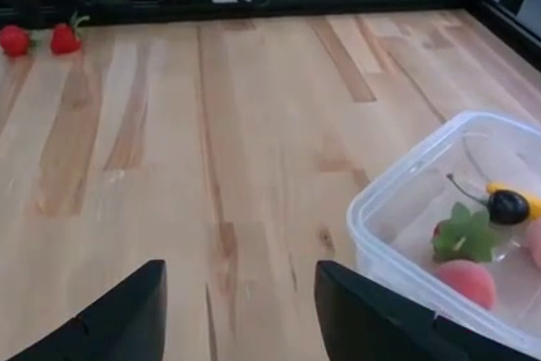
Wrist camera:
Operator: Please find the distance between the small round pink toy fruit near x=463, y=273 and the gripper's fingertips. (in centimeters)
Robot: About 19.1 centimetres.
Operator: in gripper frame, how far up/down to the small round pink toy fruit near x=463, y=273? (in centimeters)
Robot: Down: 6.9 centimetres.
